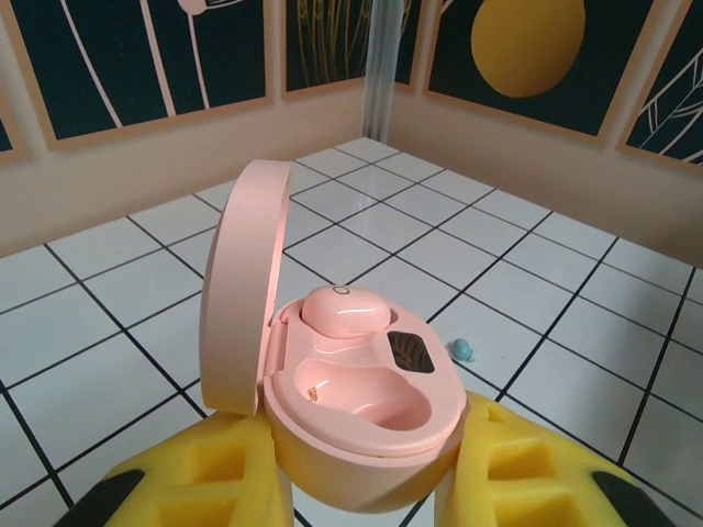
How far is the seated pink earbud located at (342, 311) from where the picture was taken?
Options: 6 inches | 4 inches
4 inches
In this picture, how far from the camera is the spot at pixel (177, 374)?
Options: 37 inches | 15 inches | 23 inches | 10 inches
15 inches
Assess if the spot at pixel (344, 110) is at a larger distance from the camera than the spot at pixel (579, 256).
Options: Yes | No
Yes
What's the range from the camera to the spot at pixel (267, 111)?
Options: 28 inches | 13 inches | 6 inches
28 inches
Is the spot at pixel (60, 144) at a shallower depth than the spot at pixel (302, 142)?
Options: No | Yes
Yes
